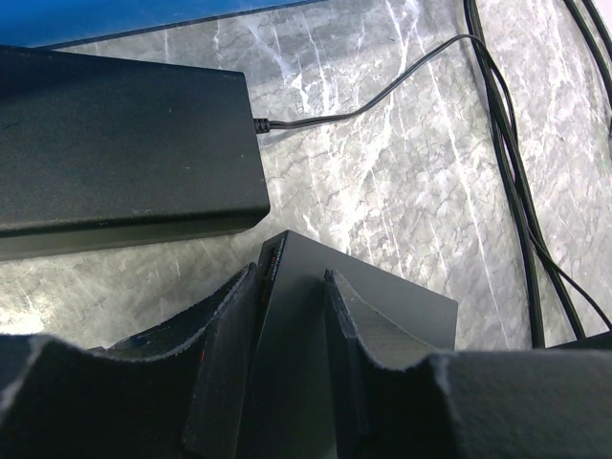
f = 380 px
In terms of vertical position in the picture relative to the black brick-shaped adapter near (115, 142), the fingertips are further down.
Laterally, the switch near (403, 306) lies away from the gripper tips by 5.0 cm right.
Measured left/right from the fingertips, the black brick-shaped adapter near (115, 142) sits 5.3 cm left.
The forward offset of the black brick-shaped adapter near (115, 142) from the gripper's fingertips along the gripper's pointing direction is 1.2 cm.
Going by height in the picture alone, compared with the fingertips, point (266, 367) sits lower.
